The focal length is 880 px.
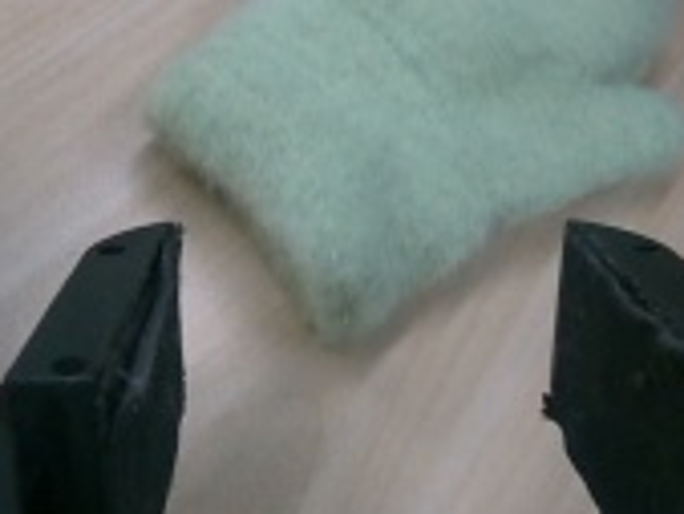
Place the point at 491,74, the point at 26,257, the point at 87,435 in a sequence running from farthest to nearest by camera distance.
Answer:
1. the point at 491,74
2. the point at 26,257
3. the point at 87,435

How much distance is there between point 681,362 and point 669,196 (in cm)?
11.8

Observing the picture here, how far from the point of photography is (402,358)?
6.01 inches

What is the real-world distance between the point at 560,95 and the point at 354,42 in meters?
0.044

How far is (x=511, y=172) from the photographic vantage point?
0.163m

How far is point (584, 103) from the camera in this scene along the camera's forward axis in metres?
0.176

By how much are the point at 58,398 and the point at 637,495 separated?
5.4 centimetres

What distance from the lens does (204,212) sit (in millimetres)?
156

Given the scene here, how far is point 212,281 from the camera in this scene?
0.150 metres

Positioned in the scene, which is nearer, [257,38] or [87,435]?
[87,435]

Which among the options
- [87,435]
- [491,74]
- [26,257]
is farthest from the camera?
[491,74]

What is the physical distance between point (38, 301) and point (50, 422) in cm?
7.6

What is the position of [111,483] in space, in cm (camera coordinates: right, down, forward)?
(-1.9, 1.8, 7.1)

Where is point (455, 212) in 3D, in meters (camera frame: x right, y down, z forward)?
(0.020, -0.008, 0.155)

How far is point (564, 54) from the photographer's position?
173 mm

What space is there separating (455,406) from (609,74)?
78mm

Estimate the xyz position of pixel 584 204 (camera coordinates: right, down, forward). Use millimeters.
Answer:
(49, -11, 178)

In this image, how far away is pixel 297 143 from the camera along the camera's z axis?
0.477 feet

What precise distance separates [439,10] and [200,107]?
4.8cm

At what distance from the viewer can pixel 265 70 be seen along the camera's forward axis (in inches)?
5.96

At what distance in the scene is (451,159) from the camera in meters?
0.157

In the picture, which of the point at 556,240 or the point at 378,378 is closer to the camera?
the point at 378,378
